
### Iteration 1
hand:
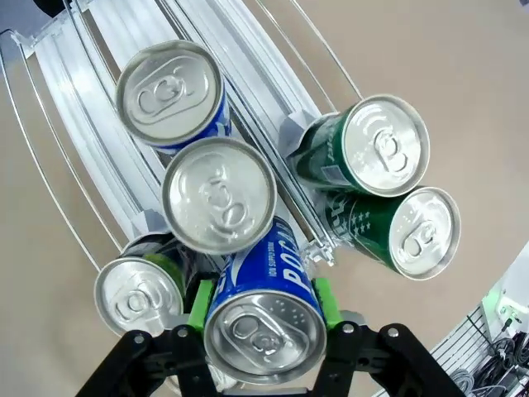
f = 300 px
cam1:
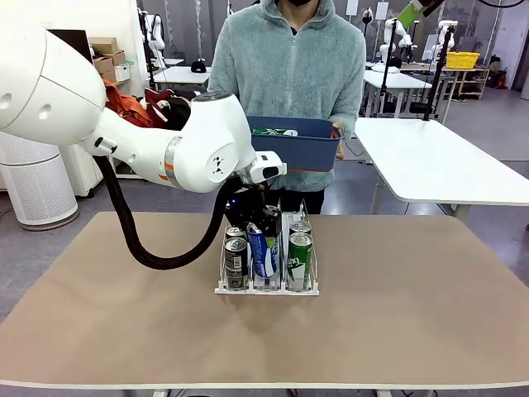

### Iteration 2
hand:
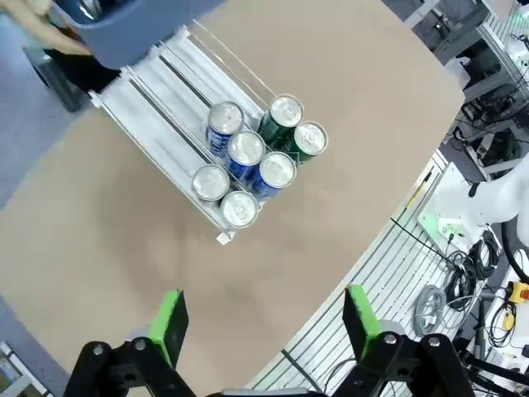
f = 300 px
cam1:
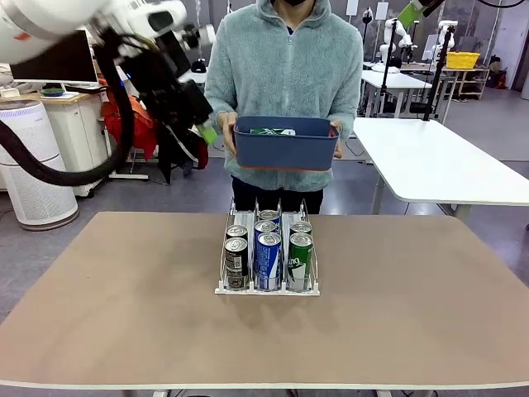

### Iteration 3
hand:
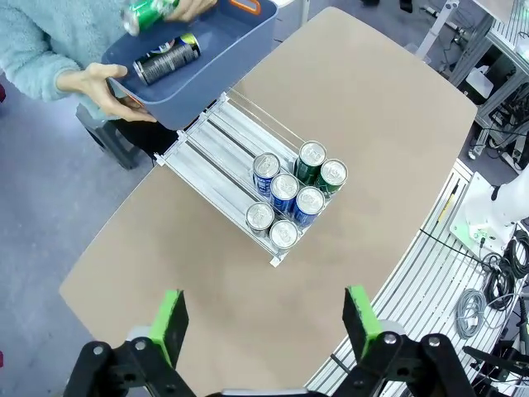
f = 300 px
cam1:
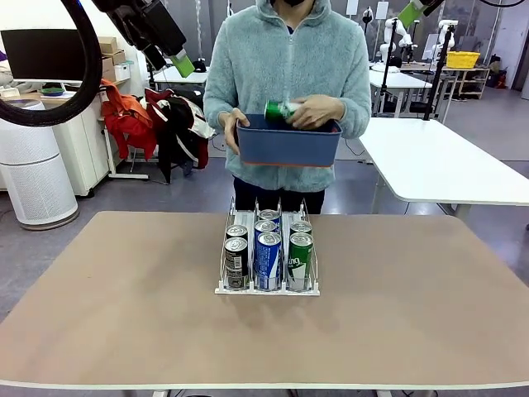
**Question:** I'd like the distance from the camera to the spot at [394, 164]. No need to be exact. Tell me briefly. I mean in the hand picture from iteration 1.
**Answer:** About 14 centimeters from the camera.

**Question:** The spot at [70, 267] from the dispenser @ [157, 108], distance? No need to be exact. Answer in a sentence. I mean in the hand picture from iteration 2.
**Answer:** I get 35 centimeters.

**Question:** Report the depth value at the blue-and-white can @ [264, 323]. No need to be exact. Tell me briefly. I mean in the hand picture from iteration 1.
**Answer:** About 11 centimeters from the camera.

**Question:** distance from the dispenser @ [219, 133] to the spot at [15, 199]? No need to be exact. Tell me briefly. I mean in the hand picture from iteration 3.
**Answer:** Estimated: 187 centimeters.

